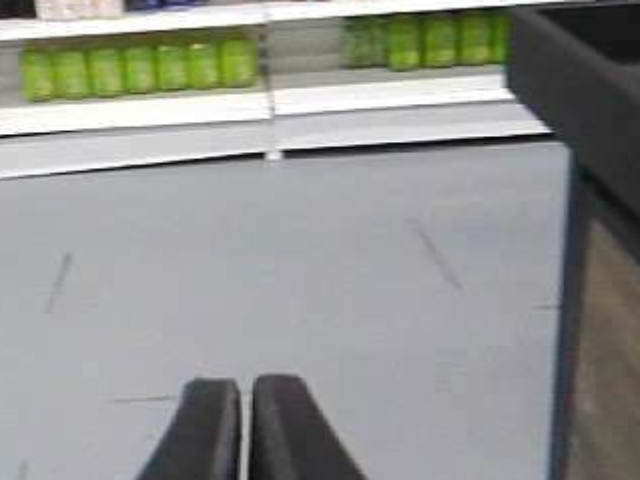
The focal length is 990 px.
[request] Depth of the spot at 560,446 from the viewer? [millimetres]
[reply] roughly 1363 millimetres
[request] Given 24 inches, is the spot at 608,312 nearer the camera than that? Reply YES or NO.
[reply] NO
